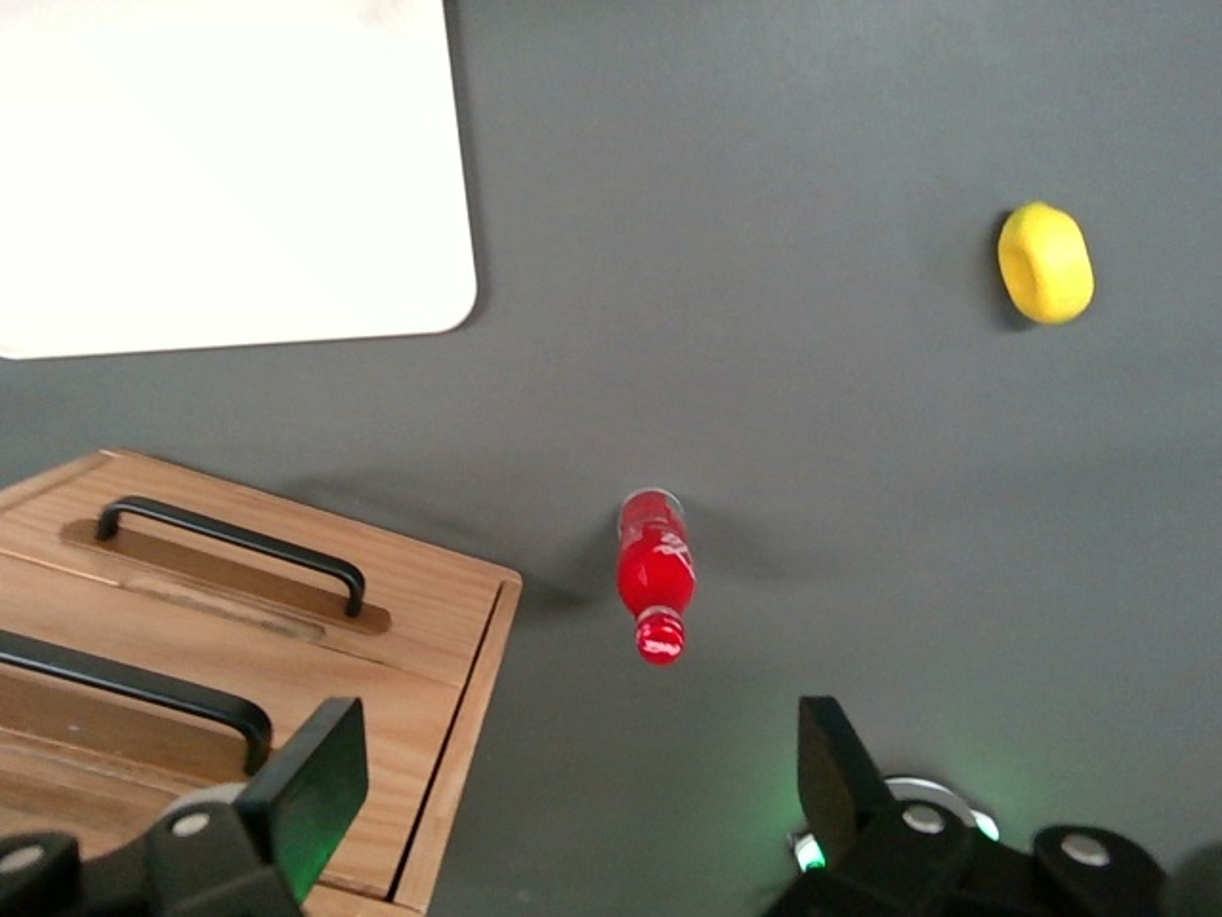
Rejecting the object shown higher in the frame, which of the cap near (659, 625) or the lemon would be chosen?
the cap
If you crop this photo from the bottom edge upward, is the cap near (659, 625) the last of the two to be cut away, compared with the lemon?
no
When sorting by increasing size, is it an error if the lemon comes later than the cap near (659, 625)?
no
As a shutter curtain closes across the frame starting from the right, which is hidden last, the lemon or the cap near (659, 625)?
the cap
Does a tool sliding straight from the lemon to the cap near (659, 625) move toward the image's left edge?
yes
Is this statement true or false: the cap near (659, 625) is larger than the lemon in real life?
false
